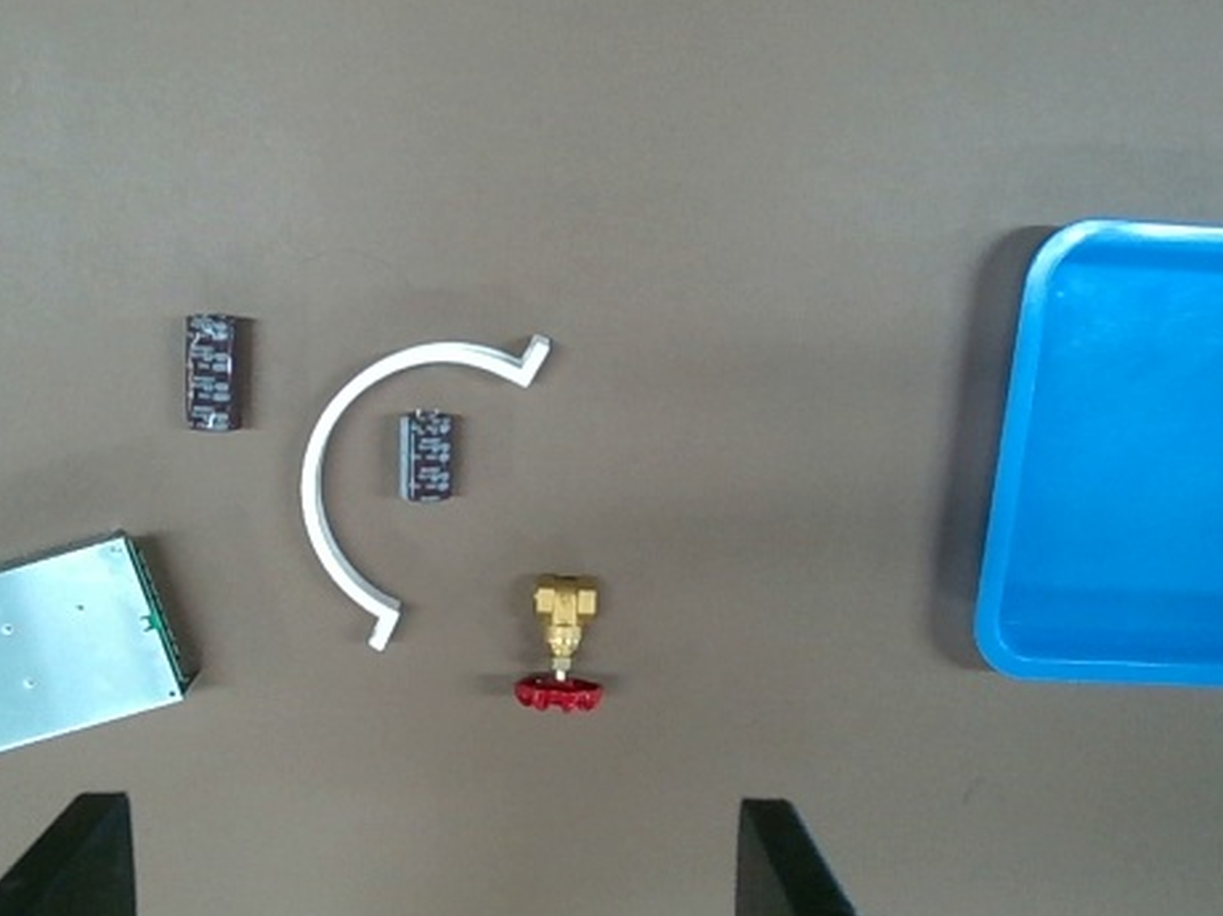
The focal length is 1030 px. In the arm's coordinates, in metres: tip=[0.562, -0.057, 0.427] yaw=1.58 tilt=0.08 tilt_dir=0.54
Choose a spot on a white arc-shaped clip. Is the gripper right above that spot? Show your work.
White arc-shaped clip: at (433, 354)
Going straight down, the gripper lands at: (451, 464)
Offset right in the picture ≈ -0.007 m
Offset up in the picture ≈ 0.061 m
Picture right, in the arm's axes = (cos(yaw), sin(yaw)) = (cos(1.58), sin(1.58)) = (-0.009, 1.000)
Picture up, in the arm's axes = (-sin(yaw), cos(yaw)) = (-1.000, -0.009)
Move = offset right × picture right + offset up × picture up = -0.007 × (-0.009, 1.000) + 0.061 × (-1.000, -0.009) = (-0.061, -0.008) m
New position = tip + move = (0.562, -0.057) + (-0.061, -0.008) = (0.501, -0.065) m
Length of the move = √((-0.061)² + (-0.008)²) = 0.062 m
Lined up (within 0.02 m)? 0.062 ≥ 0.02, so no
